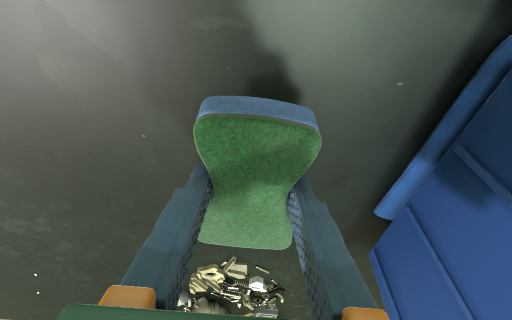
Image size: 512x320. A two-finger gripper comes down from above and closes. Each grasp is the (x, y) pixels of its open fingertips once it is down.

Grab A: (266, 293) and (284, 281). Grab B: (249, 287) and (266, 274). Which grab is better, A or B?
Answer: B

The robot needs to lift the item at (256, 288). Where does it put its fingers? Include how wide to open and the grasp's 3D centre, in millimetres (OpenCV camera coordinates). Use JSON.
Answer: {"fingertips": [[248, 289], [269, 273]], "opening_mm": 47, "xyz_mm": [4, 150, 323]}

